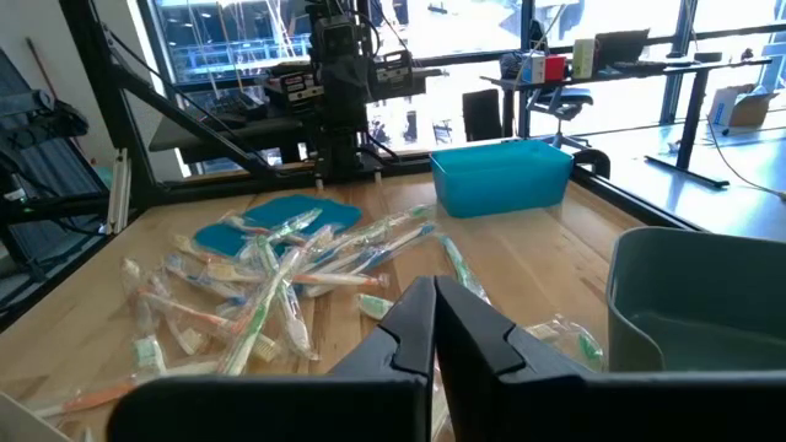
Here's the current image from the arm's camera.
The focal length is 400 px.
| the toothbrushes located at (x=272, y=283) horizontal side vs hand | left |
| remaining fingertip advance to the toothbrushes located at (x=272, y=283) (millimeters) | 236 |
